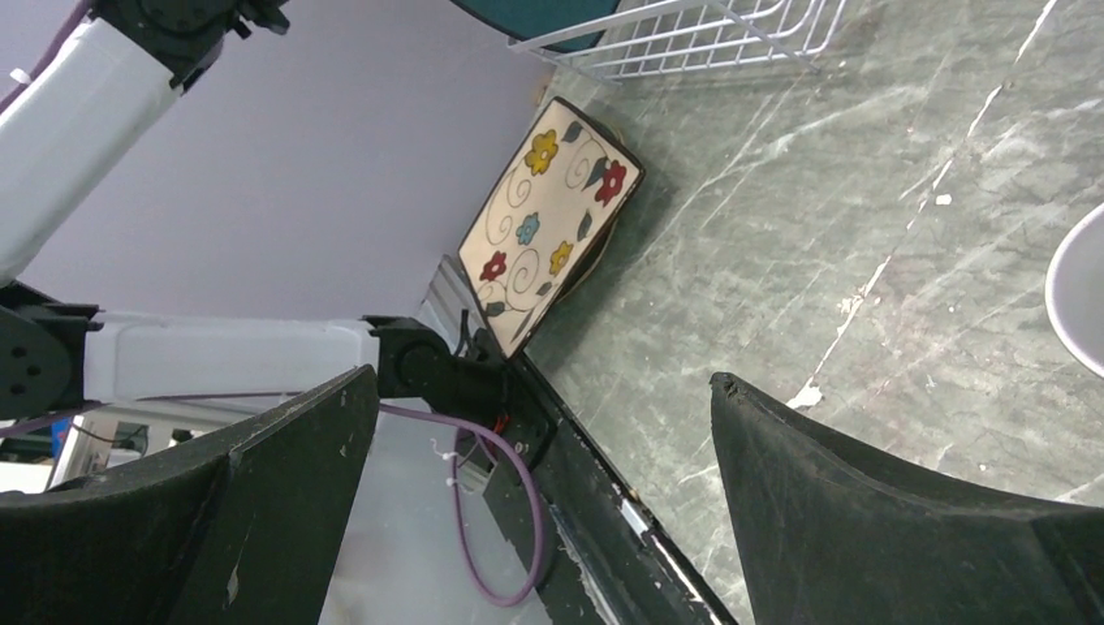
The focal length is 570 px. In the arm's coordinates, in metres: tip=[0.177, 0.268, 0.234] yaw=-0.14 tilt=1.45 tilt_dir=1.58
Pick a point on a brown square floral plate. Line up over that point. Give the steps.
Brown square floral plate: at (573, 175)
Spot straight below the gripper: (918, 488)
Error right in the image ≈ -0.202 m
Error up in the image ≈ 0.317 m
Image right, in the arm's axes = (cos(yaw), sin(yaw)) = (cos(-0.14), sin(-0.14)) = (0.990, -0.140)
Image up, in the arm's axes = (-sin(yaw), cos(yaw)) = (0.140, 0.990)
Move = error right × image right + error up × image up = -0.202 × (0.990, -0.140) + 0.317 × (0.140, 0.990) = (-0.156, 0.342) m
Goal = tip + move = (0.177, 0.268) + (-0.156, 0.342) = (0.021, 0.610) m
Length of the move = √((-0.156)² + 0.342²) = 0.376 m
Lined up before the move (within 0.02 m)? 0.376 ≥ 0.02, so no
